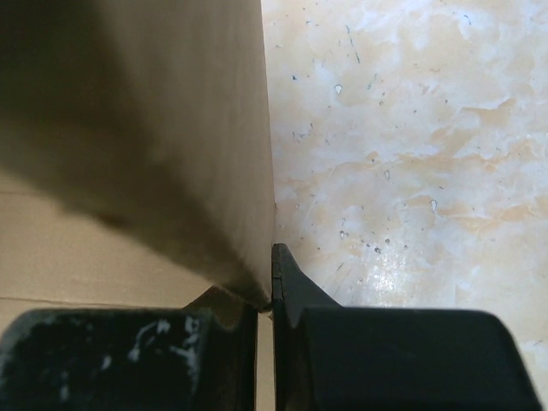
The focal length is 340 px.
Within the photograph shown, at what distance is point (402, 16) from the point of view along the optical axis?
197mm

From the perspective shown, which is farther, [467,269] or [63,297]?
[63,297]

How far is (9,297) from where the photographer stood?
0.207 meters

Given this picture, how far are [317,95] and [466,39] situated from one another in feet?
0.294

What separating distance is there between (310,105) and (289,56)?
3.3 cm

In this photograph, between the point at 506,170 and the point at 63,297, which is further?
the point at 63,297

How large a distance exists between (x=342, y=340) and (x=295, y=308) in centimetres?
4.9

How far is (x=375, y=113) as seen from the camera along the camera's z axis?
0.632 ft

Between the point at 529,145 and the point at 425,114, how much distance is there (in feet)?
0.189

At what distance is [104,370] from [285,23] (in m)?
0.213

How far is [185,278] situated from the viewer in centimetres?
19.7

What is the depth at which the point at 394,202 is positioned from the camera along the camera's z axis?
18.7cm

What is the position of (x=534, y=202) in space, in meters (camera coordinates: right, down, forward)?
(0.140, -0.002, 0.180)

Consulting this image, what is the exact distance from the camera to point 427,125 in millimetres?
189

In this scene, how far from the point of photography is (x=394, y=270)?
0.183 m

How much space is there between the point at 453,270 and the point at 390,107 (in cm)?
9.6

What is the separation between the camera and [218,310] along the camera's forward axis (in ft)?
0.260

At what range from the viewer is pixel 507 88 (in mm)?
187

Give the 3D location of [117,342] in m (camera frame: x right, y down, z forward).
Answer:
(-0.015, 0.013, 0.033)

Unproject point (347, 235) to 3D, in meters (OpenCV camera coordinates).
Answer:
(0.040, 0.017, 0.188)
